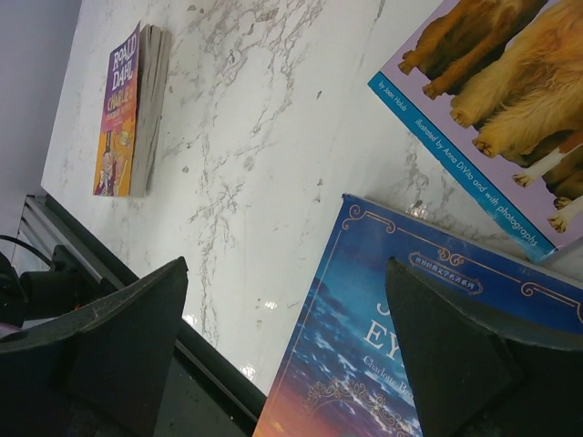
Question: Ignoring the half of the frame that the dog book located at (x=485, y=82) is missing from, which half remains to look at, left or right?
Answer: right

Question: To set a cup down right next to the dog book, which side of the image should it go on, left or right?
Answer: right

